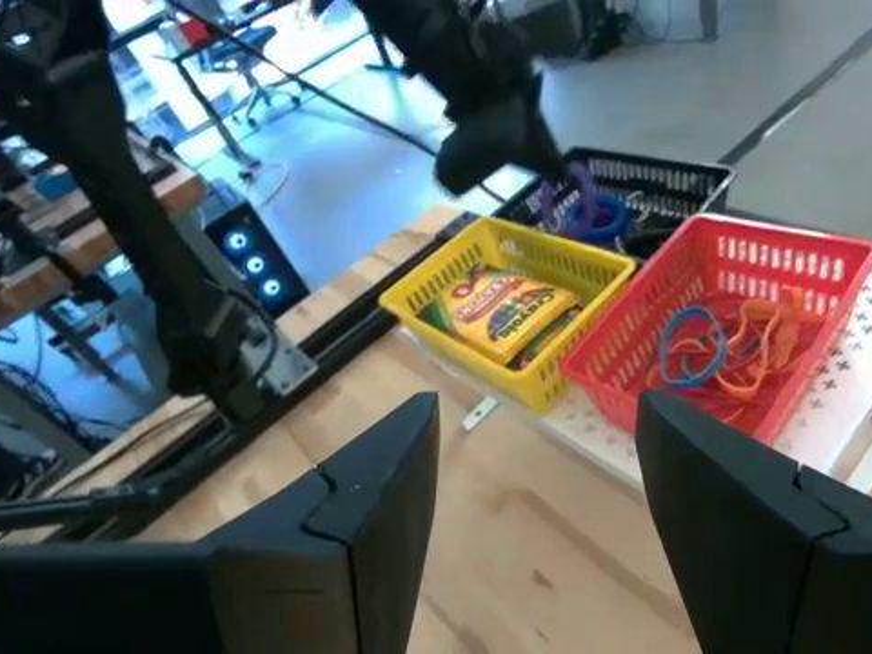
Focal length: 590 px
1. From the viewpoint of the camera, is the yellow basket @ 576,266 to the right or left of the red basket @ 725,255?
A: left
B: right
A
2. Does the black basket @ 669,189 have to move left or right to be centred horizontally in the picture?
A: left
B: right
A
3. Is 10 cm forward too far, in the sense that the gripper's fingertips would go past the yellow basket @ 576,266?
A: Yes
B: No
B
